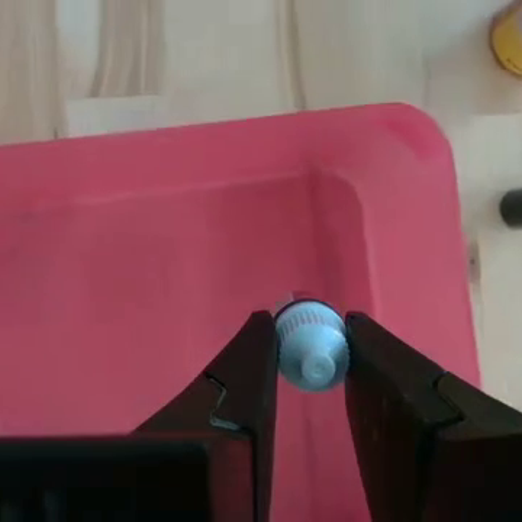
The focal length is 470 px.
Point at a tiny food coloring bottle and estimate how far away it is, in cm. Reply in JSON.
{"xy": [308, 345], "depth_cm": 9.5}
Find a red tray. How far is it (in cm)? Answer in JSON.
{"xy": [103, 247], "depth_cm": 19.6}
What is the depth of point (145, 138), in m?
0.197
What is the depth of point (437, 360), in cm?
21.4
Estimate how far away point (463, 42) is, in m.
0.212
